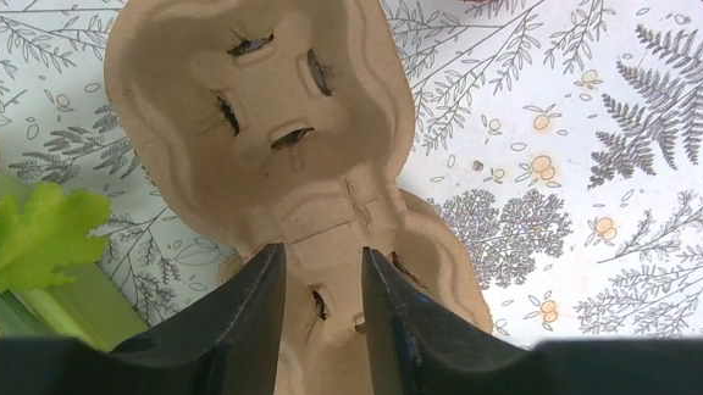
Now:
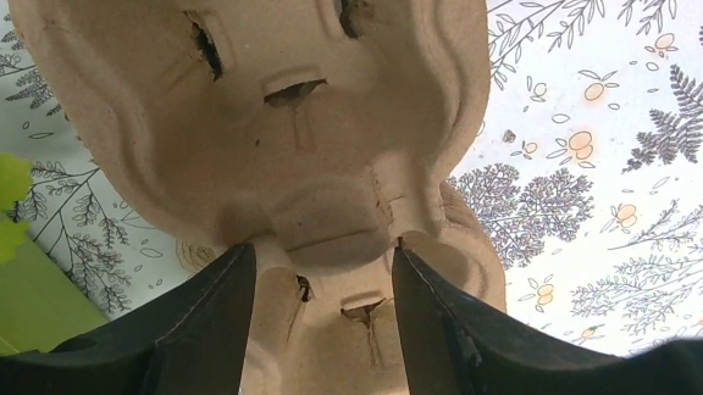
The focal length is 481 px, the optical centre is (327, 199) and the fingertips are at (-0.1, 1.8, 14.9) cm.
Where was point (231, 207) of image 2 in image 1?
[248, 216]
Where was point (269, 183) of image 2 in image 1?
[274, 195]
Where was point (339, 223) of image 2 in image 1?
[323, 219]
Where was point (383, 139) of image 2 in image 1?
[354, 157]
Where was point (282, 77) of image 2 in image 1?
[282, 127]
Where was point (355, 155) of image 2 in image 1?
[333, 168]
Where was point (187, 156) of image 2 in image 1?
[214, 182]
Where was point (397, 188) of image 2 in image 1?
[369, 192]
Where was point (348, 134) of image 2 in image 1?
[328, 157]
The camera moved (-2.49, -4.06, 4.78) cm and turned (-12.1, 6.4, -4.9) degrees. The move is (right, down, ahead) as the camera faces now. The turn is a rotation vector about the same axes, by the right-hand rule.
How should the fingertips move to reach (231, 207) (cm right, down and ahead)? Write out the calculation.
In image 1: (248, 216)
Lens distortion: small
With the camera's turn undone = (248, 216) rotated by (12.1, -6.4, 4.9) degrees = (193, 103)
Shift in y = 103 − 207 = -104 px
Pixels from centre = 103 − 199 = -96 px
Depth = (focal length × move down − pixels from centre × move ahead) ÷ shift = (481 × (-4.06) − (-96) × 4.78) ÷ (-104) = (-1952.86 − (-458.88)) ÷ (-104) = -1493.98 ÷ (-104) = 14.4 cm
Right of the camera = (x − centre x) × depth ÷ focal length = (231 − 327) × 14.4 ÷ 481 = -2.9 cm
Down from the camera = (y − centre y) × depth ÷ focal length = (207 − 199) × 14.4 ÷ 481 = 0.2 cm
Offset = (right, down, depth) − fingertips = (-2.9, 0.2, 14.4) − (-0.1, 1.8, 14.9) = (-2.8, -1.6, -0.5) cm
If I closed now, would that point be between the fingertips? maybe
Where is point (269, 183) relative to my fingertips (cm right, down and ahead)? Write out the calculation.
In image 1: (274, 195)
Lens distortion: small
With the camera's turn undone = (274, 195) rotated by (12.1, -6.4, 4.9) degrees = (222, 83)
Shift in y = 83 − 183 = -100 px
Pixels from centre = 83 − 199 = -116 px
Depth = (focal length × move down − pixels from centre × move ahead) ÷ shift = (481 × (-4.06) − (-116) × 4.78) ÷ (-100) = (-1952.86 − (-554.48)) ÷ (-100) = -1398.38 ÷ (-100) = 14.0 cm
Right of the camera = (x − centre x) × depth ÷ focal length = (269 − 327) × 14.0 ÷ 481 = -1.7 cm
Down from the camera = (y − centre y) × depth ÷ focal length = (183 − 199) × 14.0 ÷ 481 = -0.5 cm
Offset = (right, down, depth) − fingertips = (-1.7, -0.5, 14.0) − (-0.1, 1.8, 14.9) = (-1.6, -2.3, -0.9) cm
If I closed now, would that point be between the fingertips? no
